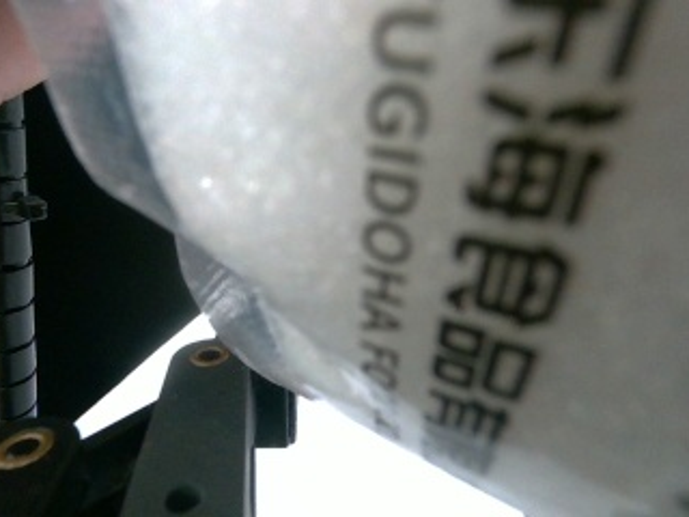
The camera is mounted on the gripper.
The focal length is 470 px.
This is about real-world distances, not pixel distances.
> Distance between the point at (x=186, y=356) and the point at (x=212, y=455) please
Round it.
3 centimeters.
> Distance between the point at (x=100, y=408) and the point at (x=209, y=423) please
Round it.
40 centimeters.
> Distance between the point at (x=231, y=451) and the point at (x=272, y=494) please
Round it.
23 centimeters.
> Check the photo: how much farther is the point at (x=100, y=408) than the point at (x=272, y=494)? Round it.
14 centimeters.
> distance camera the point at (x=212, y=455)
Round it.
7 centimeters.
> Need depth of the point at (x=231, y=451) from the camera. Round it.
7 centimeters.
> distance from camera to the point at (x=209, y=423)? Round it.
8 centimeters.
